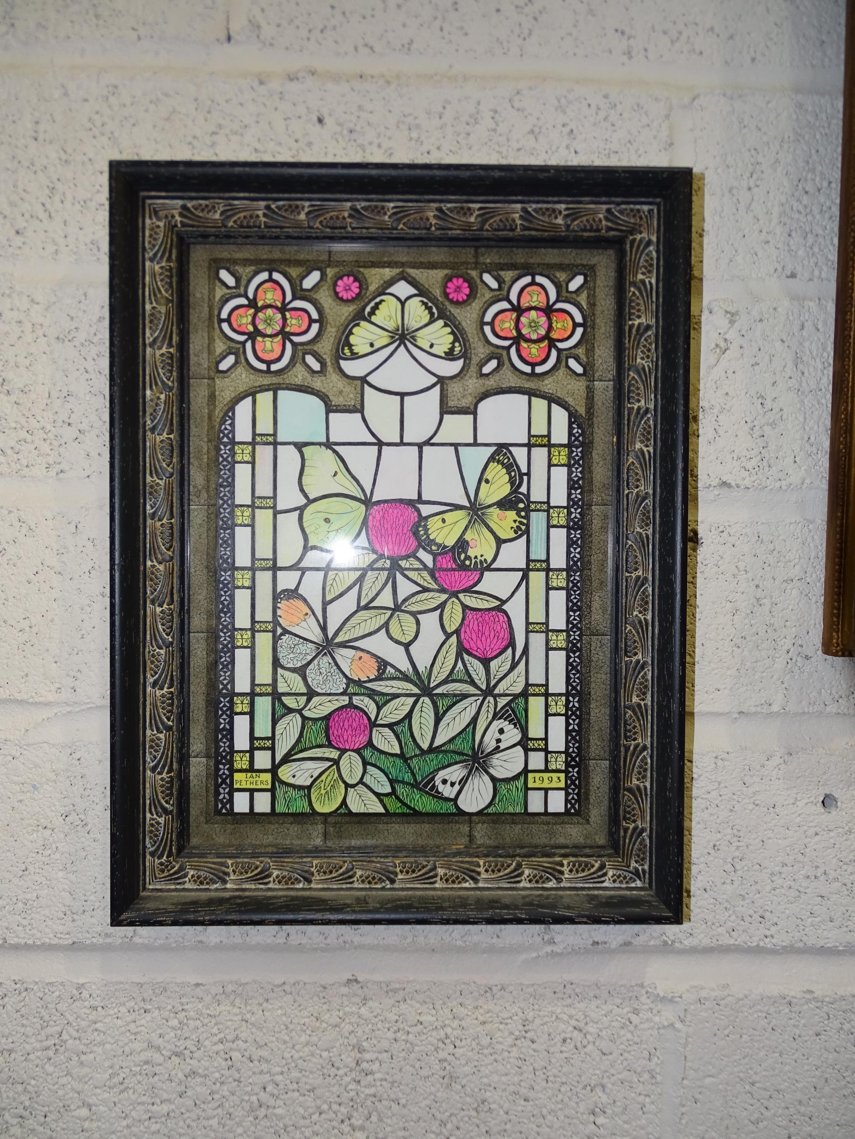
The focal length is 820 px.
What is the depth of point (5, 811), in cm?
45.4
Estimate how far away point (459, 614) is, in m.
0.450
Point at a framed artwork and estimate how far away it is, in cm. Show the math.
Pixel: (396, 543)
Edge pixels: (396, 167), (401, 919)
Span in pixels = sqrt((401 - 396)**2 + (919 - 167)**2) = 752 px
True span ~ 41.0 cm
Depth = focal length * true span / span in pixels = 820 * 41.0 / 752 = 44.7 cm
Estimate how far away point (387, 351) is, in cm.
44.7
